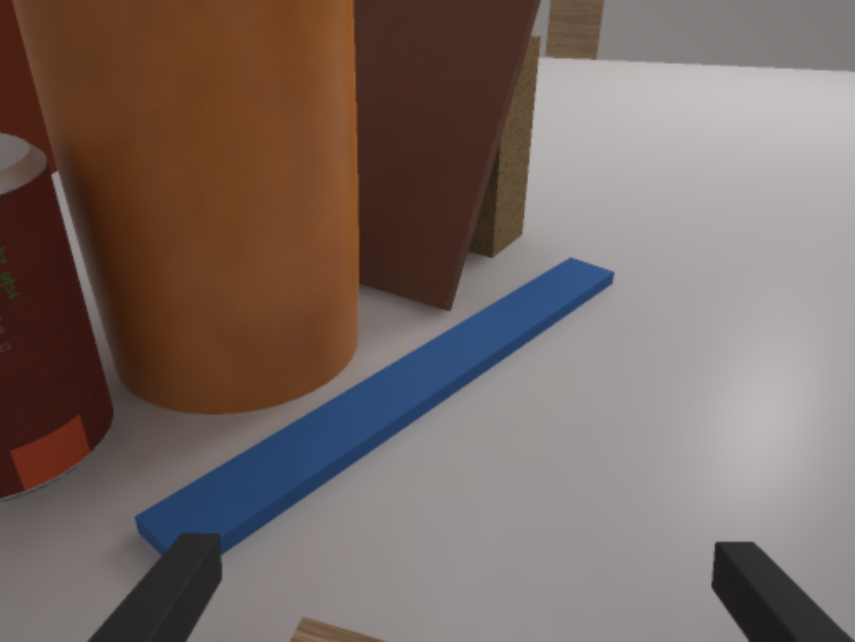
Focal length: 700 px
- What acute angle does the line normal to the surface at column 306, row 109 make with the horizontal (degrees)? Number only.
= 0
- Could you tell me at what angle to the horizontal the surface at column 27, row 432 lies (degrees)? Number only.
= 90
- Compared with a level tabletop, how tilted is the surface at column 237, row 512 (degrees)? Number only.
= 1
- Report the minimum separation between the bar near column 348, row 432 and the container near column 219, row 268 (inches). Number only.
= 0.7
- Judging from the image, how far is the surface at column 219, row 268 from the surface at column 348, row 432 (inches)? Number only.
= 3.0
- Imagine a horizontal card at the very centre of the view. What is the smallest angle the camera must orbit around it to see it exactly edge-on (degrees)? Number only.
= 30
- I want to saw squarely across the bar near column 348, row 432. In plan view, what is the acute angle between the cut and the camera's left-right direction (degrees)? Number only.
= 41
